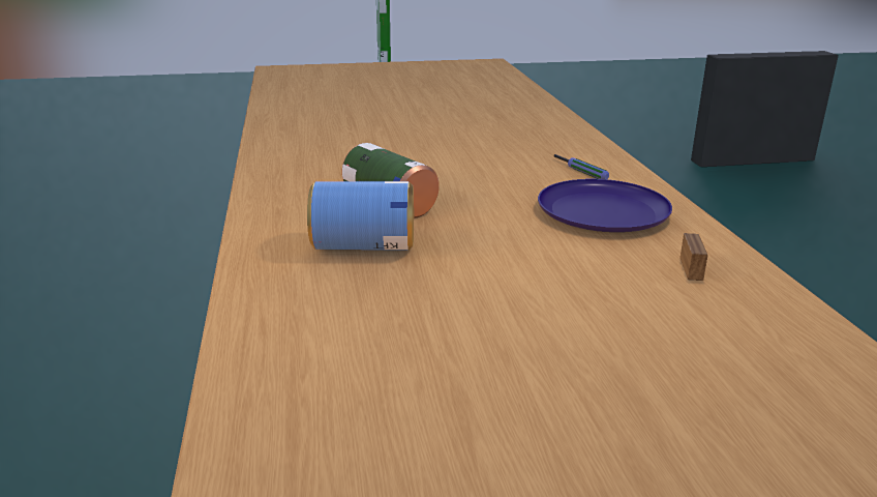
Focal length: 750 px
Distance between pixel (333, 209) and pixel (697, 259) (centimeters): 37.5
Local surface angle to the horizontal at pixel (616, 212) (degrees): 0
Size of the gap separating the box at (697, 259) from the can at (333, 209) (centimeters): 28.6
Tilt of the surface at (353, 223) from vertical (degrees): 10
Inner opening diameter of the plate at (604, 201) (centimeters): 15.8
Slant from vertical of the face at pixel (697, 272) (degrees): 0
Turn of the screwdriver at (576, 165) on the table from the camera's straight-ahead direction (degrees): 33
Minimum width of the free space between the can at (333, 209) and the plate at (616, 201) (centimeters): 16.2
